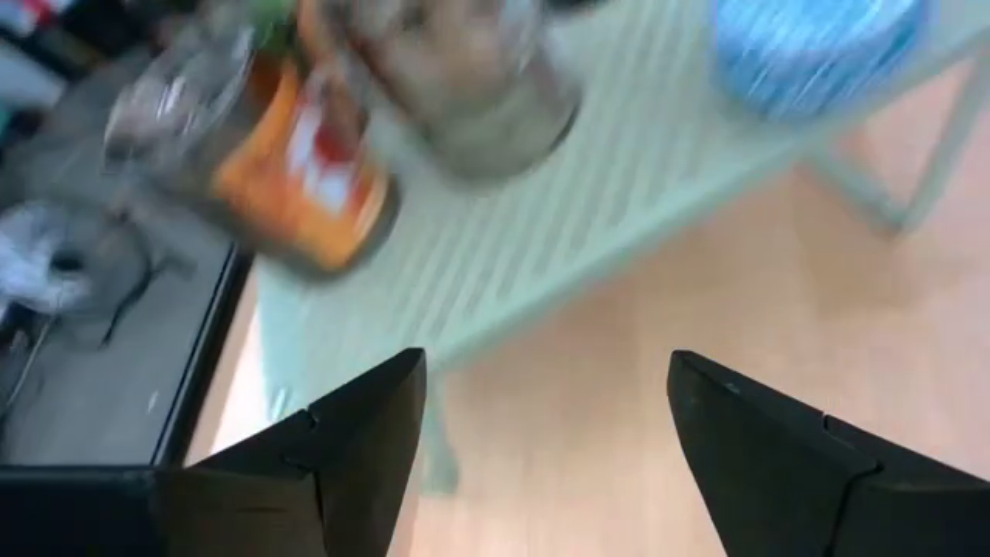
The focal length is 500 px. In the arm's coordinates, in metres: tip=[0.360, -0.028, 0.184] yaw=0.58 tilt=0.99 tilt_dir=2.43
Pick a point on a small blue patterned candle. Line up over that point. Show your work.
Small blue patterned candle: at (809, 53)
Going straight down, the gripper lands at: (666, 507)
Error right in the image ≈ 0.080 m
Error up in the image ≈ 0.087 m
Image right, in the arm's axes = (cos(yaw), sin(yaw)) = (cos(0.58), sin(0.58)) = (0.836, 0.548)
Image up, in the arm's axes = (-sin(yaw), cos(yaw)) = (-0.548, 0.836)
Move = error right * image right + error up * image up = 0.080 * (0.836, 0.548) + 0.087 * (-0.548, 0.836) = (0.019, 0.117) m
New position = tip + move = (0.360, -0.028) + (0.019, 0.117) = (0.379, 0.089) m
Distance to move = sqrt(0.019^2 + 0.117^2) = 0.119 m
Lined up before moving (within 0.02 m)? 0.119 >= 0.02, so no
